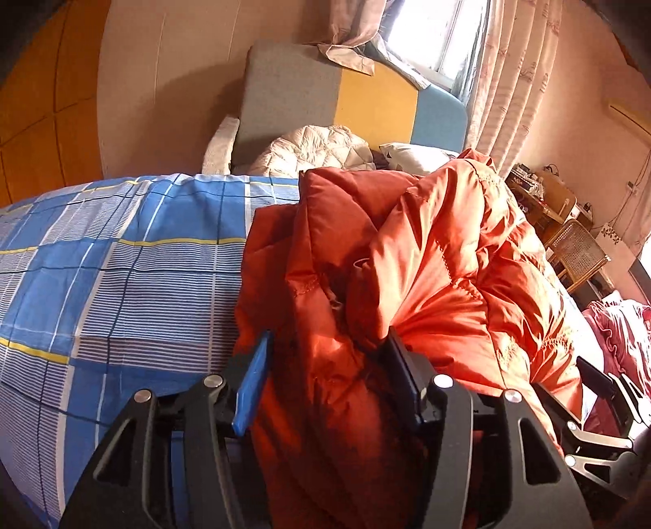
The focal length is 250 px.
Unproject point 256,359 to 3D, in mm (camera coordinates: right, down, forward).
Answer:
(-27, 34, 91)

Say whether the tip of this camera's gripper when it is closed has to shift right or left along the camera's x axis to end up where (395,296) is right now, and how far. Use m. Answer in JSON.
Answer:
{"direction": "right", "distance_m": 0.029}

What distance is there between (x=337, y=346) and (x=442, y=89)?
140.2 centimetres

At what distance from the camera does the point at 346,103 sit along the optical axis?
0.844m

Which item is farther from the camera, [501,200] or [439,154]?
[439,154]

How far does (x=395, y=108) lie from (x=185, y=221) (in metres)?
1.020

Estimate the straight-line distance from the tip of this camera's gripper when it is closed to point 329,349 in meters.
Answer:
0.034

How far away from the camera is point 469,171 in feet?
0.438

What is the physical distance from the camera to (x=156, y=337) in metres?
0.164

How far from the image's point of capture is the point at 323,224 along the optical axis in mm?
121

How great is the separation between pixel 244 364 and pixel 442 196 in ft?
0.410

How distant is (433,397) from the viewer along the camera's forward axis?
0.226 ft

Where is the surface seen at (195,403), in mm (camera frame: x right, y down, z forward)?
(-41, 41, 63)

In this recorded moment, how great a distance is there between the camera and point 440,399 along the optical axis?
0.067m

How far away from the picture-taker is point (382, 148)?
800 mm

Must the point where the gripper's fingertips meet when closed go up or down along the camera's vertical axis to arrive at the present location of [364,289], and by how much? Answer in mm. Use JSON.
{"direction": "up", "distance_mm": 28}

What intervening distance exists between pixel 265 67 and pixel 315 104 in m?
0.252

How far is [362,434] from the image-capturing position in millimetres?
77

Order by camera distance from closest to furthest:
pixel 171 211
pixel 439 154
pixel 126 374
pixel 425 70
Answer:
1. pixel 126 374
2. pixel 171 211
3. pixel 439 154
4. pixel 425 70

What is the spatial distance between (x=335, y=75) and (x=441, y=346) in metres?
1.048

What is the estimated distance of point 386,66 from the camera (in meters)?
0.806

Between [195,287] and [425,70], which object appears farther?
[425,70]

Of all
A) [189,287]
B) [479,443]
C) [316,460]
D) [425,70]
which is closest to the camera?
[479,443]

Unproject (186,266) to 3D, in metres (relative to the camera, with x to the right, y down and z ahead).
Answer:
(-0.138, -0.006, 0.225)

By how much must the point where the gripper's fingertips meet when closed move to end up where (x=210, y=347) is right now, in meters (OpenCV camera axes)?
(-0.088, 0.023, 0.043)

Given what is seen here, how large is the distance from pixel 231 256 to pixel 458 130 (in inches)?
52.50
